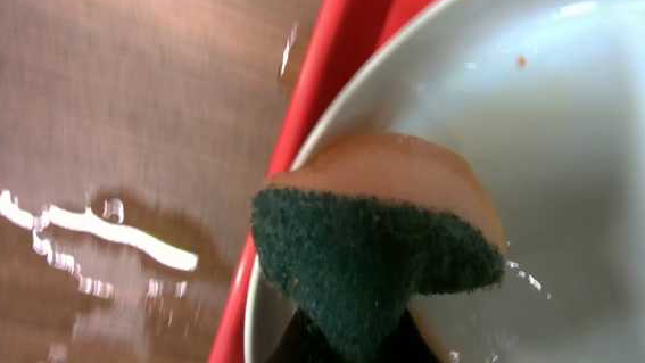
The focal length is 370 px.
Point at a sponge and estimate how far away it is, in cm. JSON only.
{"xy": [371, 238], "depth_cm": 6.3}
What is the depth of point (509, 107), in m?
0.090
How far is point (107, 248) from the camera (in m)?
0.098
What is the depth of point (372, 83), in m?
0.082
